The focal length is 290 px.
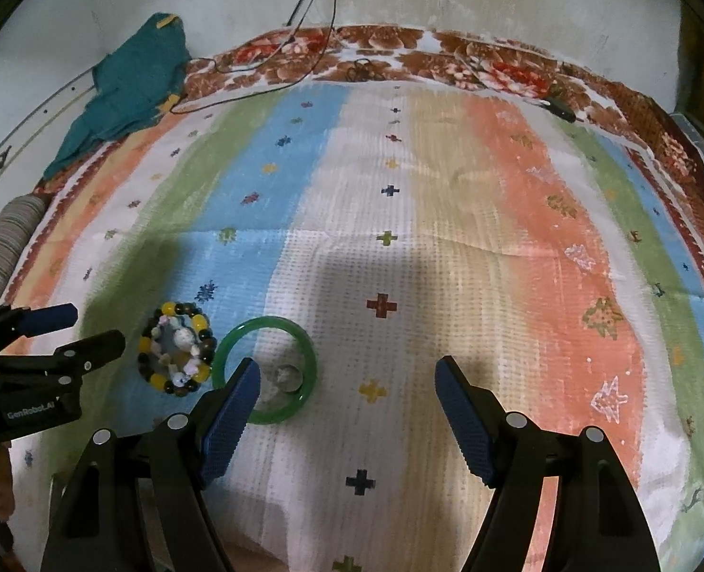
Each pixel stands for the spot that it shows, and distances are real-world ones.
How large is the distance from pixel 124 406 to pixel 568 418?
12.75 inches

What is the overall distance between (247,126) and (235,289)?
30.2 centimetres

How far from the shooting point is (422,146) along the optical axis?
312 mm

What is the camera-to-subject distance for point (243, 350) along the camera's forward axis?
188 millimetres

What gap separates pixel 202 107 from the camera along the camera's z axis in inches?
18.21

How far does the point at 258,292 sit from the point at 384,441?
13.7 cm

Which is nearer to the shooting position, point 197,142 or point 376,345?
point 376,345

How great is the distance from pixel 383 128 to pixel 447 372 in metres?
0.338

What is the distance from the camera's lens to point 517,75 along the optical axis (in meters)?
0.455

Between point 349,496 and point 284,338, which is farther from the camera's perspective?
point 284,338

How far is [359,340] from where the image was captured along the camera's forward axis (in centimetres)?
18.5

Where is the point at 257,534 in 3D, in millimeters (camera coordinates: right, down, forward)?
(-56, 146, 119)

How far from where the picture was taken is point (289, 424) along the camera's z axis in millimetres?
159

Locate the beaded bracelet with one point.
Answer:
[174,355]

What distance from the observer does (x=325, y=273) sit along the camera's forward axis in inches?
8.47

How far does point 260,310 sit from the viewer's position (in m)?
0.203

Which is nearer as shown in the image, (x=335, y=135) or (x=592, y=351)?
(x=592, y=351)

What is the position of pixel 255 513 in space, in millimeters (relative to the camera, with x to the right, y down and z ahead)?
(-57, 134, 127)

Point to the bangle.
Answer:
(267,369)
